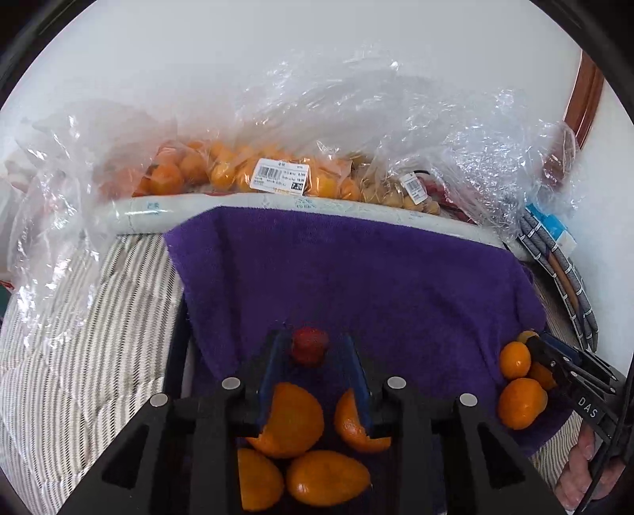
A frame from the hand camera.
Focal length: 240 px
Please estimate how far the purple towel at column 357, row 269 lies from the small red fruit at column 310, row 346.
8.5 centimetres
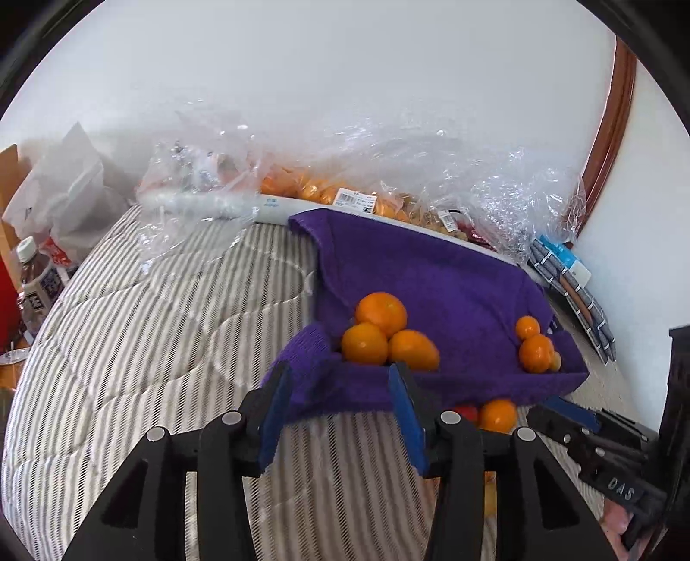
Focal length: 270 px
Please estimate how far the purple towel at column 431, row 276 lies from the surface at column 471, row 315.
6.7 centimetres
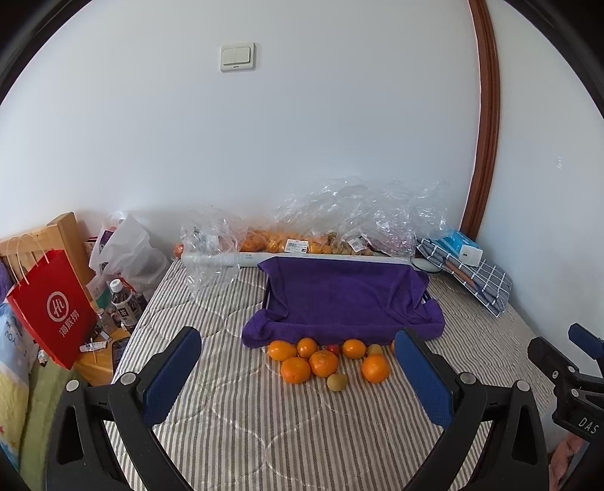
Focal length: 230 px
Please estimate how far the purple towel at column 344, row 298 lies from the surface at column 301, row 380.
20.8 centimetres
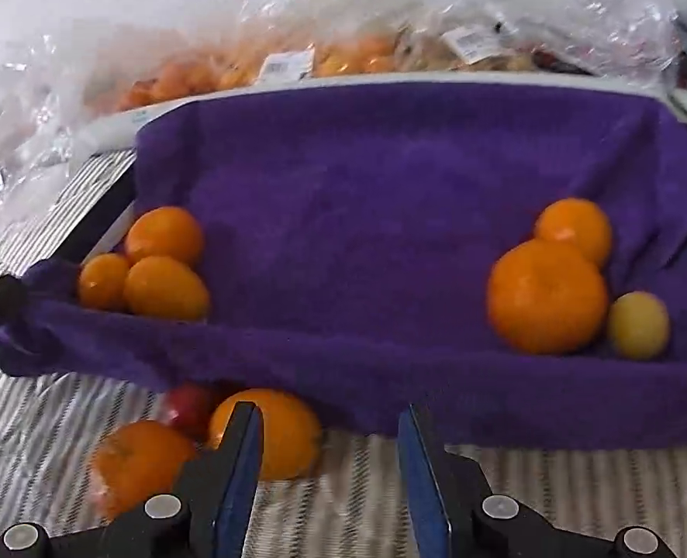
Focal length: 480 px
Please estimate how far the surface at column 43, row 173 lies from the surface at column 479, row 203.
35.1 centimetres
